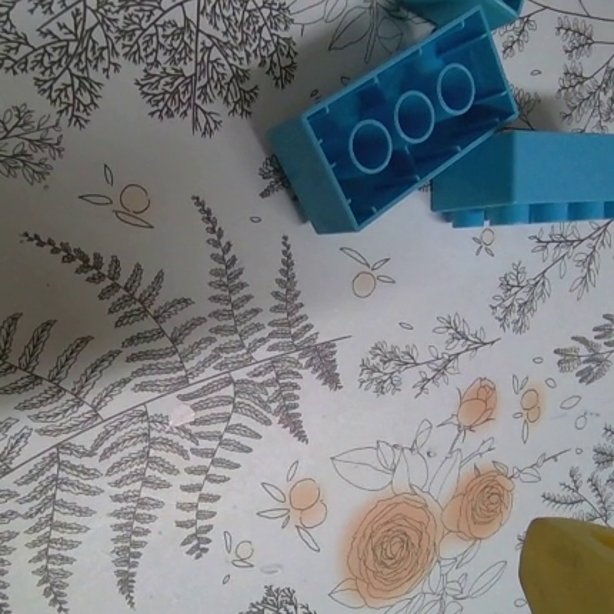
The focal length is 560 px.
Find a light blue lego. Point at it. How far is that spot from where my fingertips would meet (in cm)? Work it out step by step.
Where the fingertips would meet: at (244, 547), depth ~ 9.4 cm
Light blue lego: at (366, 146), depth ~ 14.3 cm
Ahead = object depth - fingertip depth = 14.3 - 9.4 = 4.9 cm
Right of the fingertips ~ 3.3 cm
Down from the fingertips ~ -8.5 cm
Distance = sqrt(ahead**2 + right**2 + down**2) = sqrt(4.9**2 + 3.3**2 + (-8.5)**2) = 10.4 cm
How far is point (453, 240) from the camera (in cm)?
18.1
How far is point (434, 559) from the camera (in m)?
0.20
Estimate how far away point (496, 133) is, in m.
0.15
